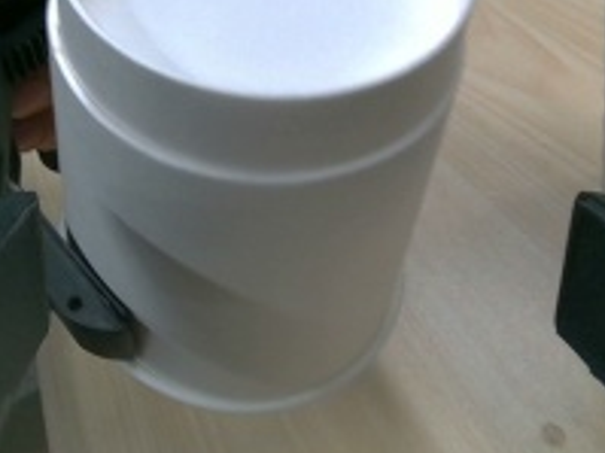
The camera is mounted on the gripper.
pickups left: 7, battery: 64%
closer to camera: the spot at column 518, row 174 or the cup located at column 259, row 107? the cup located at column 259, row 107
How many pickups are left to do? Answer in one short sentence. There are 7 pickups left.
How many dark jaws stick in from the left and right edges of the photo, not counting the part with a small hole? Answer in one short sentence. There are two dark jaws at the edges.
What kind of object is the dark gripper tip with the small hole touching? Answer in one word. Container
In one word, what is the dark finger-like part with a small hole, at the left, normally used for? Gripping
